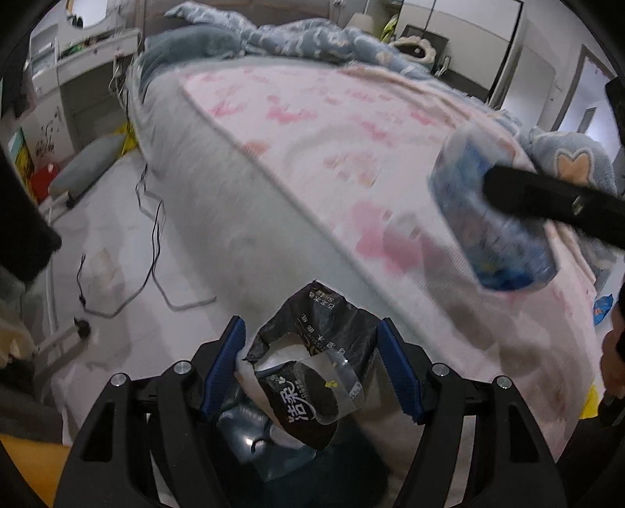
Question: Is the crumpled black tissue wrapper seen at (313, 352) or is point (322, 93) the farther one from the camera?
Answer: Point (322, 93).

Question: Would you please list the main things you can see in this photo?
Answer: There is a bed with bedding on it, a black and white packet, a gripper with blue pads, a dark cable on the floor, a white desk and a grey cushion.

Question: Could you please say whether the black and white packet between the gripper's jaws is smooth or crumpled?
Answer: Crumpled

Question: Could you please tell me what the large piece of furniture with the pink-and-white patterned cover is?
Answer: It is a bed.

